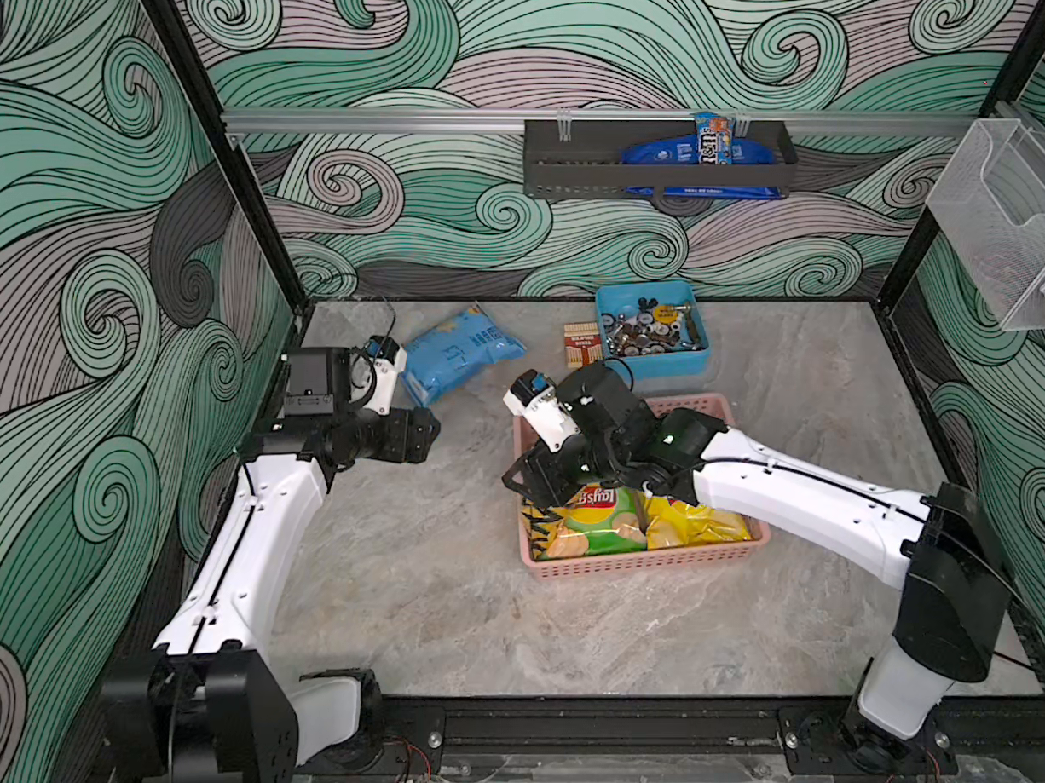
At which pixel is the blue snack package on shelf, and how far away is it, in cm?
(713, 143), 91.5 cm
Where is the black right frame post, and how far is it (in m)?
(911, 243), 1.161 m
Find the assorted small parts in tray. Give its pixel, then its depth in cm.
(654, 330), 117.4 cm
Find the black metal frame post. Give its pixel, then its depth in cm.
(228, 161), 100.3 cm
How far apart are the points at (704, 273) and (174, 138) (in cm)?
91.8
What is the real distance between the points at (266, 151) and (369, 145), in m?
0.17
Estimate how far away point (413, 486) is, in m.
0.98
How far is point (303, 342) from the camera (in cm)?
117.2
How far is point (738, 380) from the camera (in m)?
1.11
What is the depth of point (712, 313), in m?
1.22
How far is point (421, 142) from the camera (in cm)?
102.6
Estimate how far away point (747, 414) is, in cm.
106.1
